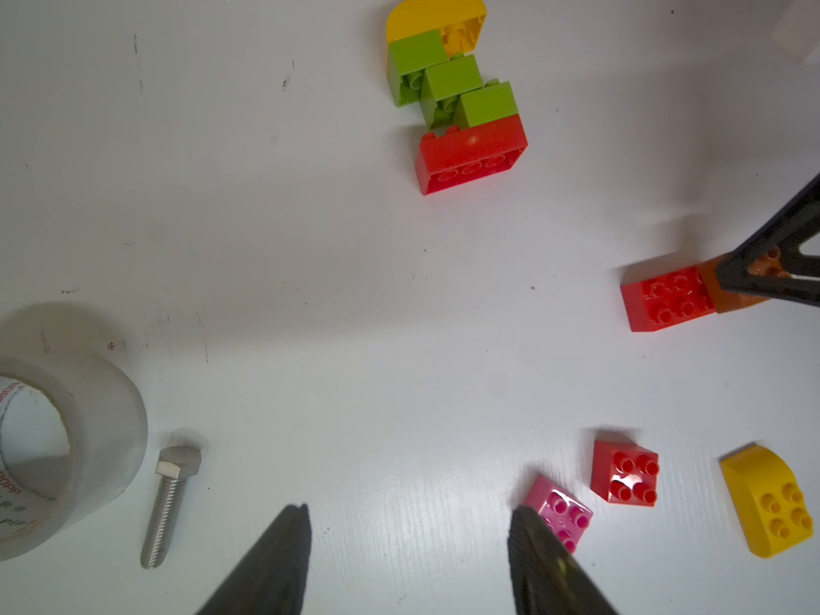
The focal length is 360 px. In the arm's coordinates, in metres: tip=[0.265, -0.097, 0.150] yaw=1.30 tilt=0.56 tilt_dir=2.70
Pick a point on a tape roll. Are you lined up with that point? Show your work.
Tape roll: at (7, 456)
Spot straight below the gripper: (387, 422)
Gap right in the image ≈ -0.233 m
Gap up in the image ≈ -0.015 m
Image right, in the arm's axes = (cos(yaw), sin(yaw)) = (cos(1.30), sin(1.30)) = (0.267, 0.964)
Image up, in the arm's axes = (-sin(yaw), cos(yaw)) = (-0.964, 0.267)
Move = gap right × image right + gap up × image up = -0.233 × (0.267, 0.964) + (-0.015) × (-0.964, 0.267) = (-0.048, -0.229) m
Goal = tip + move = (0.265, -0.097) + (-0.048, -0.229) = (0.217, -0.326) m
Length of the move = √((-0.048)² + (-0.229)²) = 0.234 m
Lined up (within 0.02 m)? 0.234 ≥ 0.02, so no
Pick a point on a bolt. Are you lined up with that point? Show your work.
Bolt: at (170, 502)
Spot straight below the gripper: (387, 422)
Gap right in the image ≈ -0.129 m
Gap up in the image ≈ -0.039 m
Image right, in the arm's axes = (cos(yaw), sin(yaw)) = (cos(1.30), sin(1.30)) = (0.267, 0.964)
Image up, in the arm's axes = (-sin(yaw), cos(yaw)) = (-0.964, 0.267)
Move = gap right × image right + gap up × image up = -0.129 × (0.267, 0.964) + (-0.039) × (-0.964, 0.267) = (0.003, -0.135) m
Goal = tip + move = (0.265, -0.097) + (0.003, -0.135) = (0.268, -0.232) m
Length of the move = √(0.003² + (-0.135)²) = 0.135 m
Lined up (within 0.02 m)? 0.135 ≥ 0.02, so no
